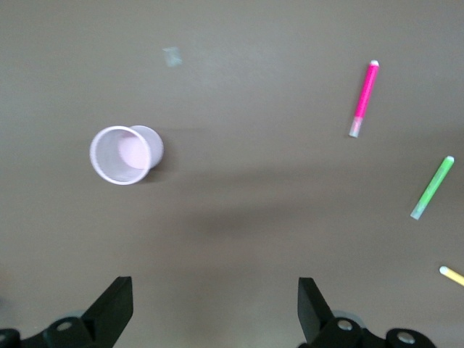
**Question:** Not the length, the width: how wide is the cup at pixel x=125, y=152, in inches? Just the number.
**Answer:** 4.4

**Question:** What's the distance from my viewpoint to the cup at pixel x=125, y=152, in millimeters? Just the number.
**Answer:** 499

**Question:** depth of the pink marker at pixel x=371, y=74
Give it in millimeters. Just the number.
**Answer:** 469

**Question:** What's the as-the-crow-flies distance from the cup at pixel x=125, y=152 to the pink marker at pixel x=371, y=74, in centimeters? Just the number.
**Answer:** 44.6

